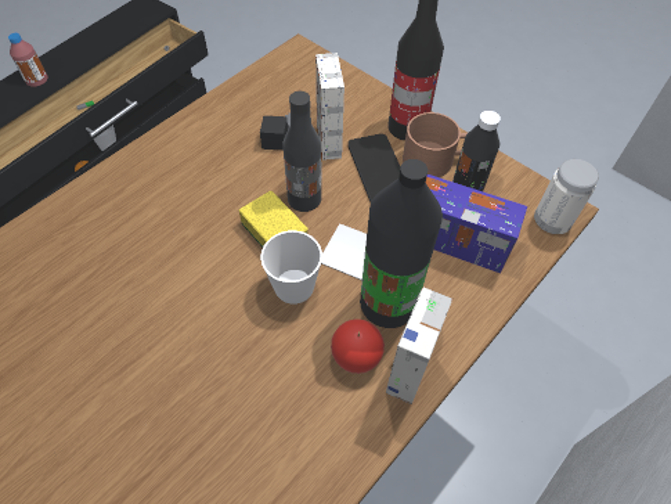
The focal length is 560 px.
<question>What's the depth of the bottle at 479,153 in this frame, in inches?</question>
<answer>34.9 inches</answer>
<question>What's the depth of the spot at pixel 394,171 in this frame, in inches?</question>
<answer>39.9 inches</answer>
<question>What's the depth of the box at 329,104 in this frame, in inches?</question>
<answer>36.3 inches</answer>
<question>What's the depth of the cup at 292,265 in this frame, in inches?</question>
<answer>35.2 inches</answer>
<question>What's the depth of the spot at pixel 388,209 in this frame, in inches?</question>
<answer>25.6 inches</answer>
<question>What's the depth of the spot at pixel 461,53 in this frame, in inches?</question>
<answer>98.3 inches</answer>
